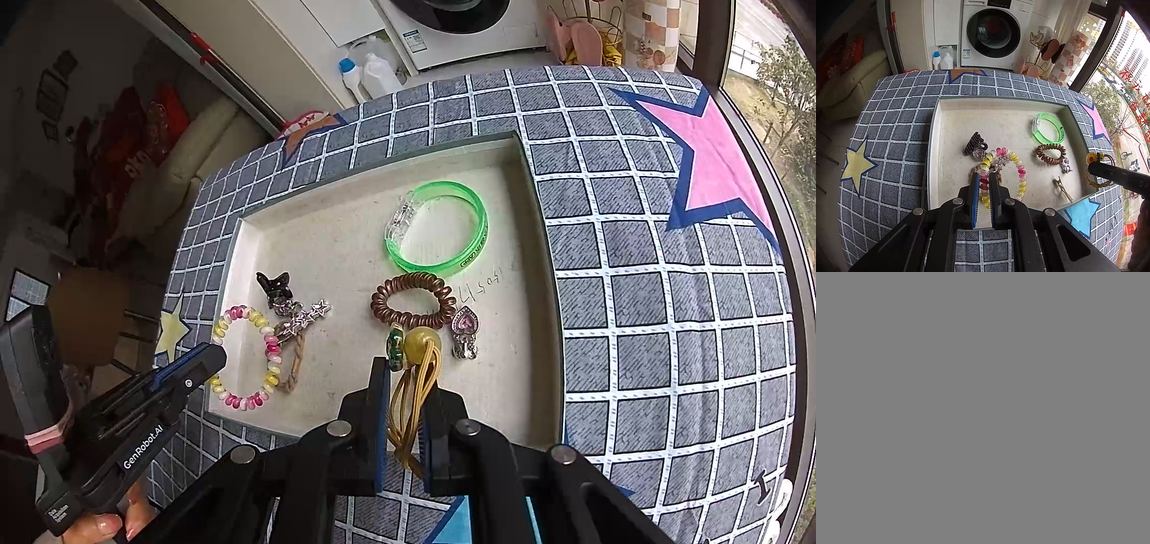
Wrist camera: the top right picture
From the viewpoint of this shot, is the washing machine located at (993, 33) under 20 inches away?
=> No
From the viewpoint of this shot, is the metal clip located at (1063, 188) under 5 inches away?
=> No
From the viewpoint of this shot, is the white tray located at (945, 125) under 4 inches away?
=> No
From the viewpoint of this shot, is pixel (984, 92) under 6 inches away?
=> No
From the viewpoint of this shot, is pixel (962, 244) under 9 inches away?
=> Yes
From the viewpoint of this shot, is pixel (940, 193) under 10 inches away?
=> Yes
